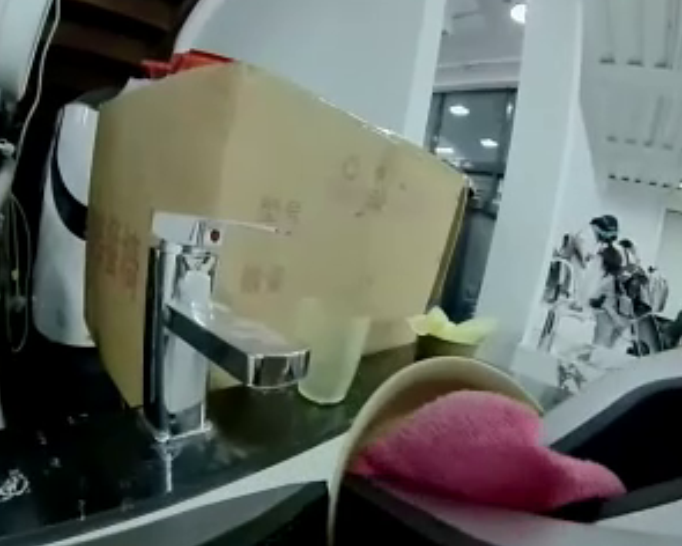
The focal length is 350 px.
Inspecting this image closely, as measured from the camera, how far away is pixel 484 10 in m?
3.54

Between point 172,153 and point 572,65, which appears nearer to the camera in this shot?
point 172,153

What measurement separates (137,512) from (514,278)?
1505 mm

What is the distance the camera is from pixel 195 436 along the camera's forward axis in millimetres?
248

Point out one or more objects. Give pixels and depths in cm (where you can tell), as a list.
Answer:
- chrome tap [195, 338]: 19.0 cm
- bowl [438, 389]

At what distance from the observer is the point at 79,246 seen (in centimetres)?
90.3

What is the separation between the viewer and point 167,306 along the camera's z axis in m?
0.22

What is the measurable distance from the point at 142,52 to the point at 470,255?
6.477 ft

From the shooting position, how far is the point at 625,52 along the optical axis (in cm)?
197.4

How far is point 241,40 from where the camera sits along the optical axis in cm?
129.7

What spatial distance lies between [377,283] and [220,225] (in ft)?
1.08

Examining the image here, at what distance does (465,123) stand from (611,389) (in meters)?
5.33

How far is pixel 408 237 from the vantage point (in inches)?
22.08

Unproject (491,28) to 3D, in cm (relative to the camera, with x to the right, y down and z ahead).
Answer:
(183.7, -303.6, 368.2)

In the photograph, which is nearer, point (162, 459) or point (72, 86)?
point (162, 459)

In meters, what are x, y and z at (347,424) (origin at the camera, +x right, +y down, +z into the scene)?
(0.007, 0.150, 0.326)

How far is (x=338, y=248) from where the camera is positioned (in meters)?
0.44

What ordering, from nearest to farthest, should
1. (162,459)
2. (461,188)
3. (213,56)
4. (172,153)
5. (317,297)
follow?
(162,459) < (172,153) < (317,297) < (213,56) < (461,188)
